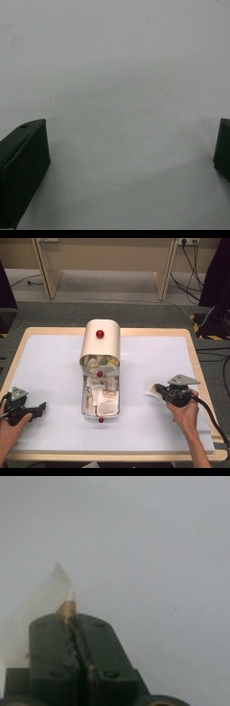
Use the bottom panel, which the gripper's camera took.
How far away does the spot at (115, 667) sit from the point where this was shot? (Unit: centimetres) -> 8.3 cm
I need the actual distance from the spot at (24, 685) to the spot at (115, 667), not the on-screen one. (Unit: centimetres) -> 2.0 cm
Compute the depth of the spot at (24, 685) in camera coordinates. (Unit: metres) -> 0.083 m
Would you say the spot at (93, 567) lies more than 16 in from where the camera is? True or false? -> False
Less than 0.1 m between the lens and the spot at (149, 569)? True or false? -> False
